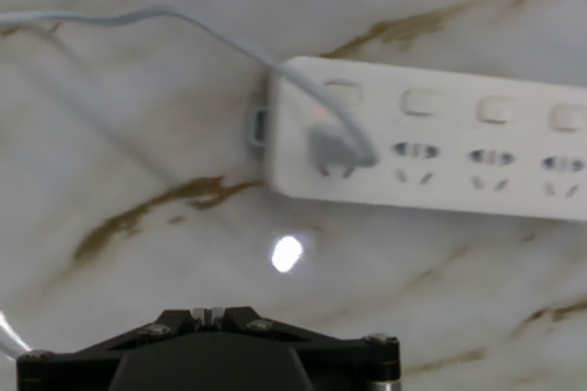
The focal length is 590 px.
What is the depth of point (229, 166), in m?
0.32
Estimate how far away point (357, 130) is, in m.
0.30
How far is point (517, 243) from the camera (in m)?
0.35
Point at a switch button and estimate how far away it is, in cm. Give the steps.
Pixel: (494, 109)
Opposite edges: (477, 110), (513, 110)
Size in pixels = 513 - 477 = 36 px
Physical size ~ 2.0 cm
Depth = focal length * physical size / size in pixels = 590 * 2.0 / 36 = 32.8 cm
